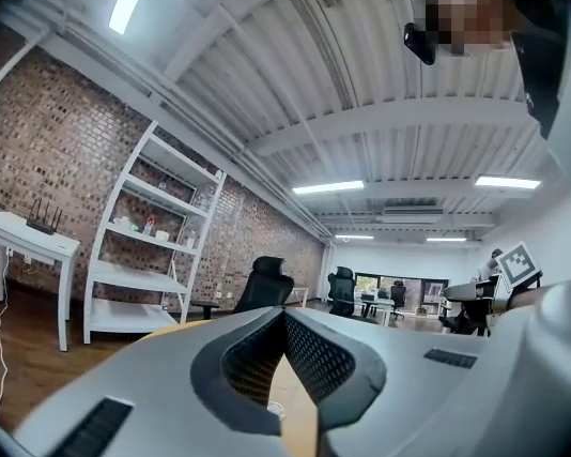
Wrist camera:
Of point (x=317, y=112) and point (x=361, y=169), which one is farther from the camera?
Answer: point (x=361, y=169)
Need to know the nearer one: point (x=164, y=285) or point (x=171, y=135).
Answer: point (x=164, y=285)
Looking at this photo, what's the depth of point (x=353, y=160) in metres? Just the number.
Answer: 2.42
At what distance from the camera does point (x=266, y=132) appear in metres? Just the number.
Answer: 2.21
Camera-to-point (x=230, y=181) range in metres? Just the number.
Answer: 2.57
